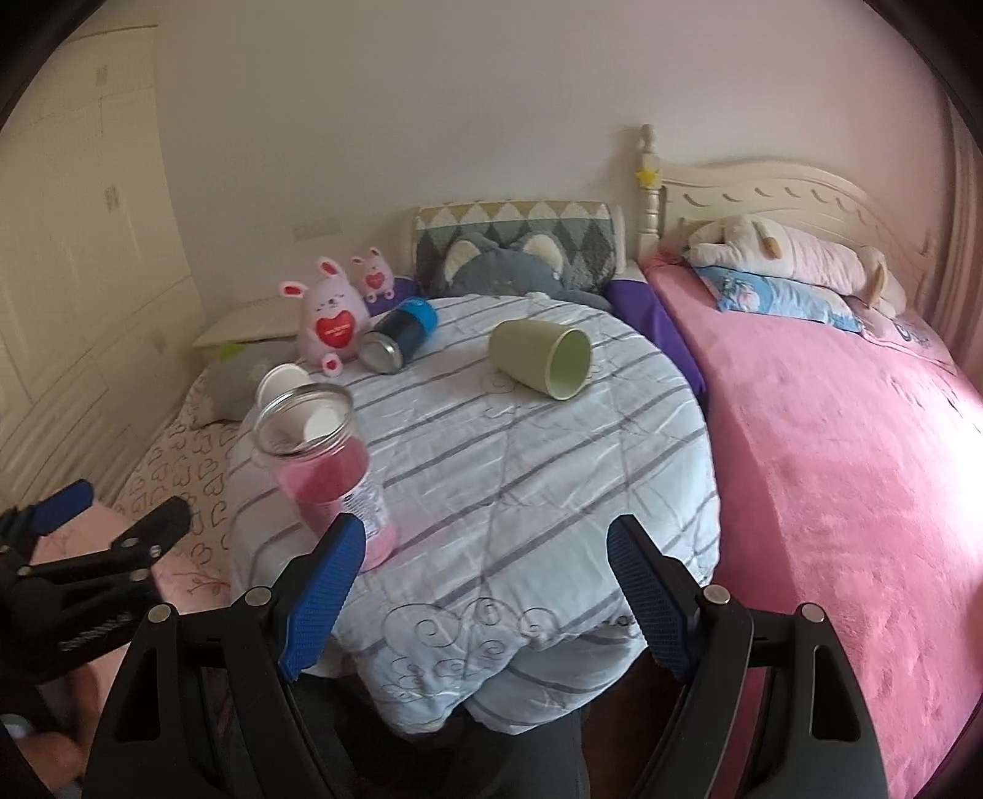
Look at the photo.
The pink plush rabbit doesn't move. Which way, right or left, does the grey pillow at (510,265) need to travel in the image to reach it?
Left

Would the robot find the green cup too wide for its fingers, which open to 1 inch? Write 1 for yes and 0 for no.
1

From the blue-capped metal bottle at (400,332) to the green cup at (544,357): what is the 3D move in camera-relative left/right, up/down and forward/back? A rough figure will do.
Right: 6 inches, down: 2 inches and back: 4 inches

If the robot picked up the grey pillow at (510,265) and set it down at the blue-capped metal bottle, would the object move farther from the camera or closer to the camera?
Closer

i need to know: does the grey pillow at (510,265) go farther from the camera or closer to the camera when it's moved to the pink plush rabbit?
Closer

